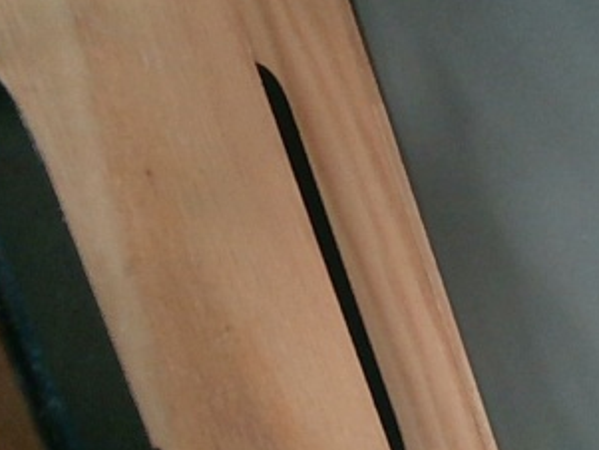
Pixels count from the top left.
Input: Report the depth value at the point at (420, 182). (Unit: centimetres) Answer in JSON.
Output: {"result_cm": 39.1}
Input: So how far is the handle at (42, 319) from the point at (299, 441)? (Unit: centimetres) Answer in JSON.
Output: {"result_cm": 10.7}
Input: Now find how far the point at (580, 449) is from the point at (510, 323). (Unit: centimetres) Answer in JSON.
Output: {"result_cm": 7.5}
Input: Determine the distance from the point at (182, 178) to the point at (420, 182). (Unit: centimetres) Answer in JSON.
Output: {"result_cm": 22.5}
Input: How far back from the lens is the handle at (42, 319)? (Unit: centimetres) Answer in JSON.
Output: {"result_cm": 10.3}
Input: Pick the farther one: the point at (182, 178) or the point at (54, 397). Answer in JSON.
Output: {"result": "point at (182, 178)"}
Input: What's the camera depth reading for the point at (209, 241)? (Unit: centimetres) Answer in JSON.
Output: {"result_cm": 18.8}
